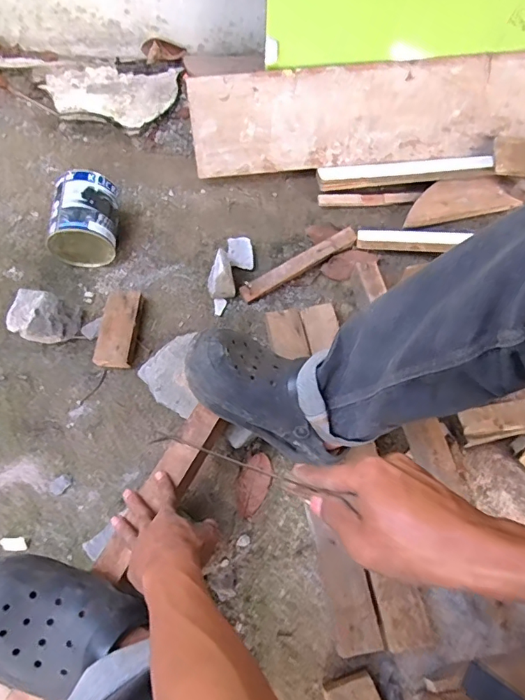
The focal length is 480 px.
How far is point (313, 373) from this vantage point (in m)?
0.582

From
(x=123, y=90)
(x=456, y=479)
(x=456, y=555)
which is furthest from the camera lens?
(x=123, y=90)

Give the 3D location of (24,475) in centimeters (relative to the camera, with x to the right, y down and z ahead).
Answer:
(-36.5, 19.2, 73.1)

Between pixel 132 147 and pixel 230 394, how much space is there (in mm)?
644

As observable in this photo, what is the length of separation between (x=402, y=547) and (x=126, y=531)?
1.261 feet

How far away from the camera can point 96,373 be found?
79.9cm

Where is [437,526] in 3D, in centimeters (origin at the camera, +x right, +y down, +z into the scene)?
(10.8, 10.9, 29.4)

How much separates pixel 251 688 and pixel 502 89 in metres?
1.027

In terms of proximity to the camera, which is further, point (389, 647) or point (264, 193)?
point (264, 193)

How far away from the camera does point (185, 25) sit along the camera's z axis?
1.020 m

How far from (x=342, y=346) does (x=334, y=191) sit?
460mm

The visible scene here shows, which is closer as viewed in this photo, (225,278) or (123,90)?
(225,278)

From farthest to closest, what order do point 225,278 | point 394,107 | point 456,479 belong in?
1. point 394,107
2. point 225,278
3. point 456,479

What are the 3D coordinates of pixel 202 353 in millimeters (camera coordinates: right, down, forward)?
(-73, 4, 586)

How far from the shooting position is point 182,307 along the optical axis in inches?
33.33

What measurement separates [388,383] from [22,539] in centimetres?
56.7

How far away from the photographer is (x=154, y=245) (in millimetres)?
888

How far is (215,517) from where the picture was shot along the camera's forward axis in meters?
0.724

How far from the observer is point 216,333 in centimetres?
60.3

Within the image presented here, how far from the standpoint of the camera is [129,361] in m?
0.784

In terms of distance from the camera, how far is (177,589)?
1.240 feet

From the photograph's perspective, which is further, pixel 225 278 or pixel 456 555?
pixel 225 278

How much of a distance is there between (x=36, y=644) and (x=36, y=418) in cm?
37.1
